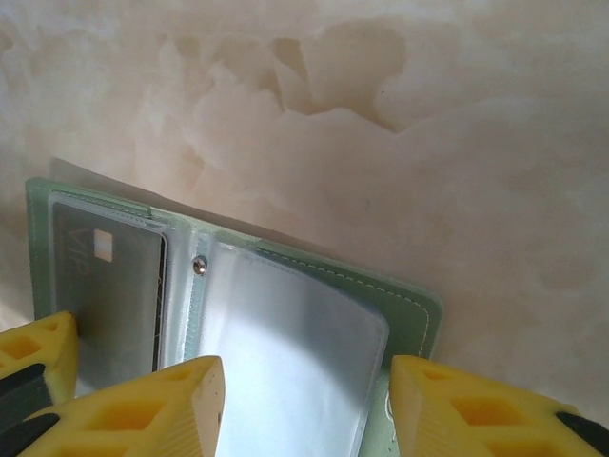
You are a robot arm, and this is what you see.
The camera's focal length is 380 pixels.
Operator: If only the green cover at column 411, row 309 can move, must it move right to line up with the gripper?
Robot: No.
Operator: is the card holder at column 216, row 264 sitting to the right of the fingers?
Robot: No.
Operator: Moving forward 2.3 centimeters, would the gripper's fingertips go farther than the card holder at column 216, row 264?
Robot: No.
